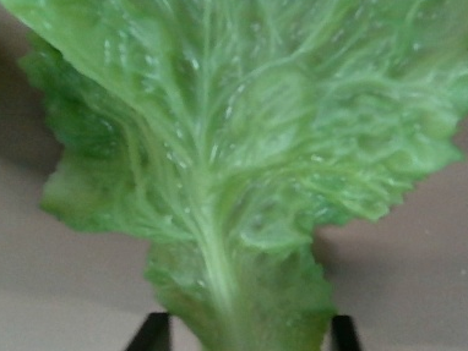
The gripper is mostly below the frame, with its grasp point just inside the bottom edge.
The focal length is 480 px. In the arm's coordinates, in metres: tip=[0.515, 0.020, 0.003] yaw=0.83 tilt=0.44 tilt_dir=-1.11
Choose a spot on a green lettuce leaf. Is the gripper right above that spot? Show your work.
Green lettuce leaf: at (268, 45)
Going straight down, the gripper lands at: (252, 339)
Error right in the image: about 0.011 m
Error up in the image: about 0.105 m
Image right, in the arm's axes = (cos(yaw), sin(yaw)) = (cos(0.83), sin(0.83)) = (0.675, 0.738)
Image up, in the arm's axes = (-sin(yaw), cos(yaw)) = (-0.738, 0.675)
Move = error right * image right + error up * image up = 0.011 * (0.675, 0.738) + 0.105 * (-0.738, 0.675) = (-0.070, 0.079) m
Goal = tip + move = (0.515, 0.020) + (-0.070, 0.079) = (0.445, 0.099) m
Length of the move = sqrt((-0.070)^2 + 0.079^2) = 0.106 m
Lined up (within 0.02 m)? 0.106 >= 0.02, so no
